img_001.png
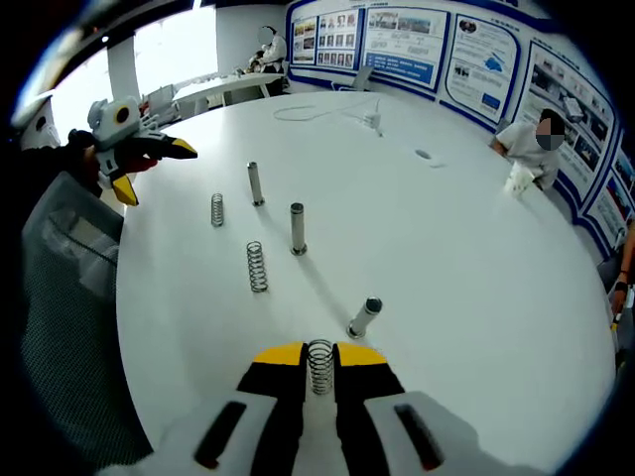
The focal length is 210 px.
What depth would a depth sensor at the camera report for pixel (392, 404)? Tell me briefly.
I'd estimate 0.050 metres.
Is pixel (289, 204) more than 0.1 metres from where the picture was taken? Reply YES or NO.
YES
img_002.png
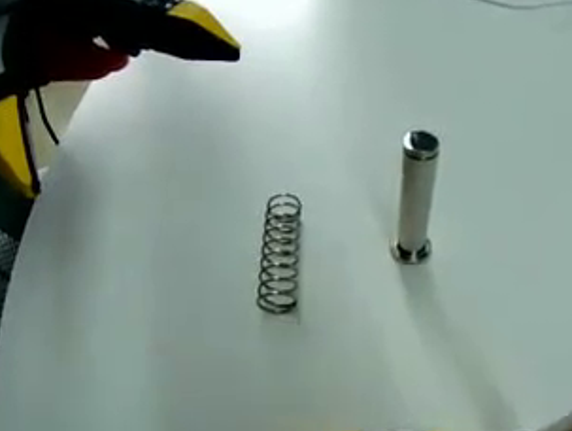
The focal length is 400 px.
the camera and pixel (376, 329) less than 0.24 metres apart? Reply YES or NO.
YES
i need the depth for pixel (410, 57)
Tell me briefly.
Around 0.272 metres.
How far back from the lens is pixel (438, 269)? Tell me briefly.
I'd say 0.151 metres.
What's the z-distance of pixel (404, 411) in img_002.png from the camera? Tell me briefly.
Roughly 0.118 metres from the viewpoint.
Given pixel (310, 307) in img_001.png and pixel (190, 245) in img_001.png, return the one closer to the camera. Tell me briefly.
Going with pixel (310, 307) in img_001.png.
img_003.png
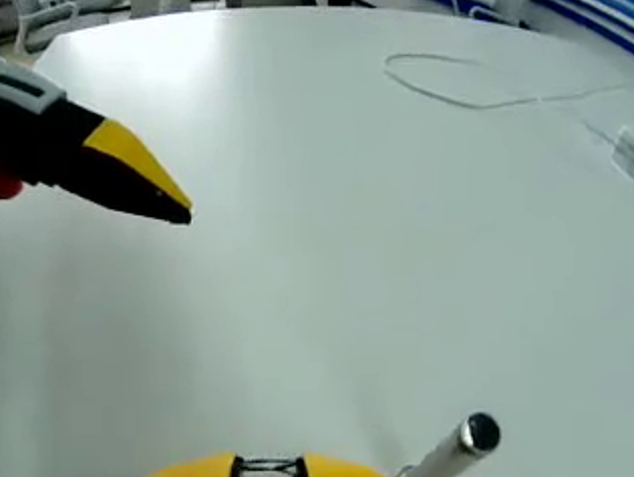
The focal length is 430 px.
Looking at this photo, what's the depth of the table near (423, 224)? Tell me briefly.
The camera is 0.243 metres from the table near (423, 224).
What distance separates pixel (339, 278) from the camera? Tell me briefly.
The depth is 0.206 metres.
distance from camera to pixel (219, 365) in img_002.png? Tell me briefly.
Roughly 0.143 metres.
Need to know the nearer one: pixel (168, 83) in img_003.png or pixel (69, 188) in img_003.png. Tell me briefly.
Pixel (69, 188) in img_003.png is closest.
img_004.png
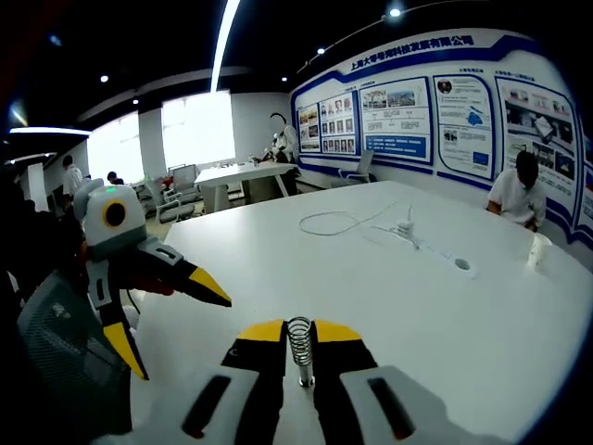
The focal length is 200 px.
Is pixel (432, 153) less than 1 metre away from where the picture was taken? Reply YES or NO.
NO
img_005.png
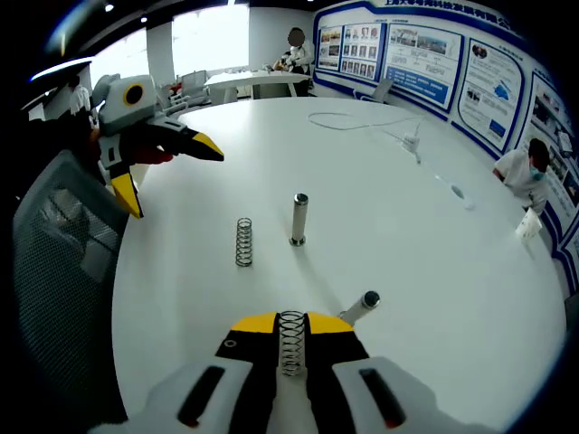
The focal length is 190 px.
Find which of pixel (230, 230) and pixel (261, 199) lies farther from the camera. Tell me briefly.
It would be pixel (261, 199).
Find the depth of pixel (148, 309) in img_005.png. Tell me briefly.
Roughly 0.132 metres.
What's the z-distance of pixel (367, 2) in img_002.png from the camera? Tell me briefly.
That's 0.366 metres.
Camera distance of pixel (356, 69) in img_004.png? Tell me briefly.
2.146 metres, roughly.
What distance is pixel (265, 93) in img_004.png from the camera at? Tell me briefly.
Looks like 3.946 metres.
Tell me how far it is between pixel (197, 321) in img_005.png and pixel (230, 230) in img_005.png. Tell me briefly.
Roughly 0.105 metres.
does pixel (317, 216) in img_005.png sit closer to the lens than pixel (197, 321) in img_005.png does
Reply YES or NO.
NO
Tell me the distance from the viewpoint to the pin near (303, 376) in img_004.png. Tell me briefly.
0.145 metres or so.
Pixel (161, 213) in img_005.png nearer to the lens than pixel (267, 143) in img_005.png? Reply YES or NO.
YES
